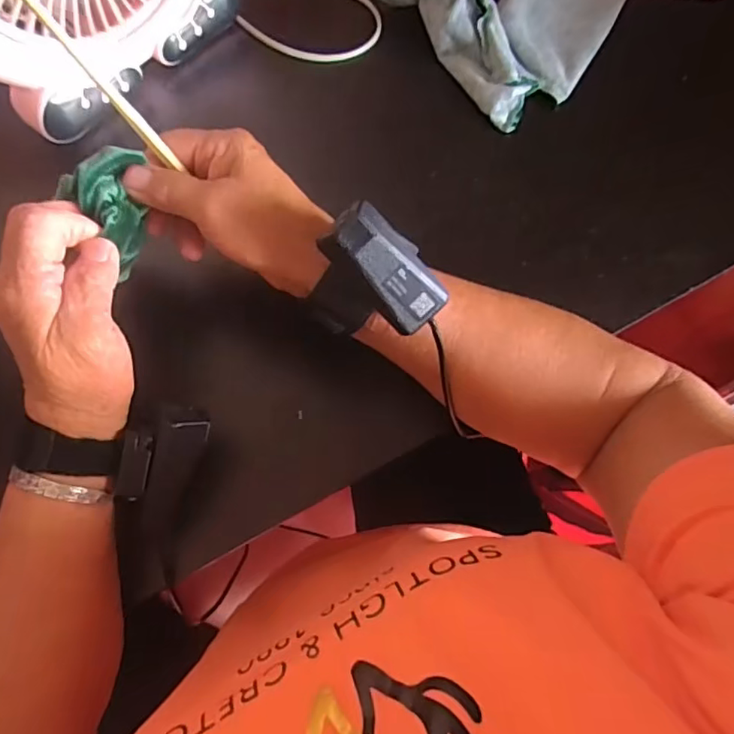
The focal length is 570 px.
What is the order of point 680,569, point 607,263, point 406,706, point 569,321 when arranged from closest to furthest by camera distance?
point 406,706 < point 680,569 < point 569,321 < point 607,263

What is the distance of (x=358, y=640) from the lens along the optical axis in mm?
231

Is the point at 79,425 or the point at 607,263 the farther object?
the point at 607,263

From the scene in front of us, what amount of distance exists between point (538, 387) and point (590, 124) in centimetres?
25.4

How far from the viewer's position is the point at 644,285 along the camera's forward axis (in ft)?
1.369

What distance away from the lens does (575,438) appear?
1.103 feet

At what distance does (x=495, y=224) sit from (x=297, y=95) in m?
0.201

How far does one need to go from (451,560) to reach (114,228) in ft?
0.763

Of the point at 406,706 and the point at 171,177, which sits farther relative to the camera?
the point at 171,177

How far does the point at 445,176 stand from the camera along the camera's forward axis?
439mm

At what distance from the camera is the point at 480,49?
444mm

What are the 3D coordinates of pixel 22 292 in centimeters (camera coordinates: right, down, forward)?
(-16.1, -3.5, 25.5)

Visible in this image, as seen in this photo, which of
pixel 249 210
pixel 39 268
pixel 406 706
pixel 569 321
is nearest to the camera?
pixel 406 706

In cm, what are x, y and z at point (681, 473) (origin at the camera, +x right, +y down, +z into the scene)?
(14.1, 4.8, 26.5)

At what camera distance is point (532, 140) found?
448 mm

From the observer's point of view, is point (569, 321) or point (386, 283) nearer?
point (386, 283)

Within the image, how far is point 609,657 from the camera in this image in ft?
0.621

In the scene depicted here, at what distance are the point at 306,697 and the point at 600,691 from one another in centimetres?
10.5

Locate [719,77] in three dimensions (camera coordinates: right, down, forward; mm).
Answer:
(281, -233, 470)

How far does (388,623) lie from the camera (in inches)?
9.14

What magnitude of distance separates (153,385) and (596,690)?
0.313 metres

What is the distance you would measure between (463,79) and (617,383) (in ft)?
0.923

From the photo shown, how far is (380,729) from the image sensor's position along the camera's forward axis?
0.198 meters
